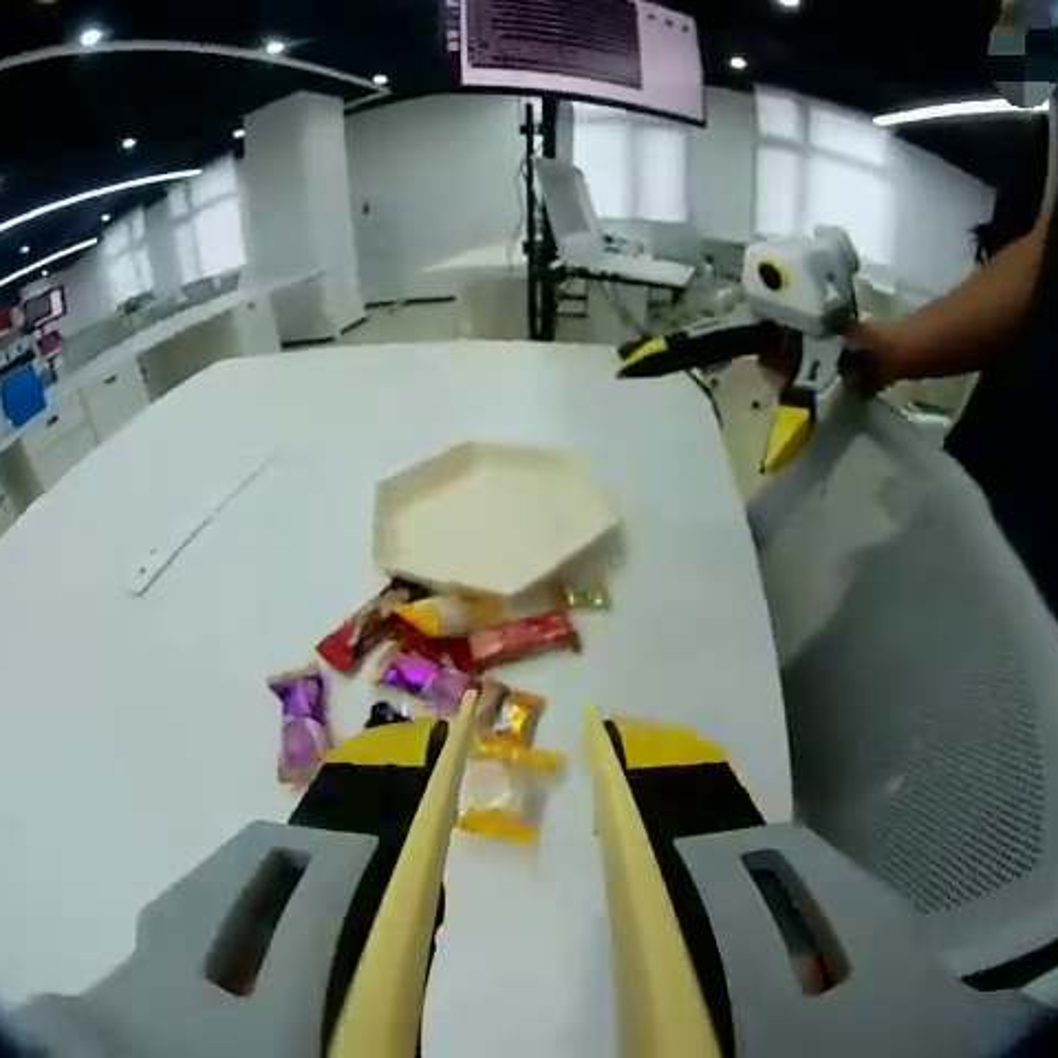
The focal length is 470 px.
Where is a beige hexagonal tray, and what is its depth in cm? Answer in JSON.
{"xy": [481, 516], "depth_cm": 42.7}
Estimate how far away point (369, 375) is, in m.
0.776
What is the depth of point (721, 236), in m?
3.593
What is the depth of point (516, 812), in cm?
20.3
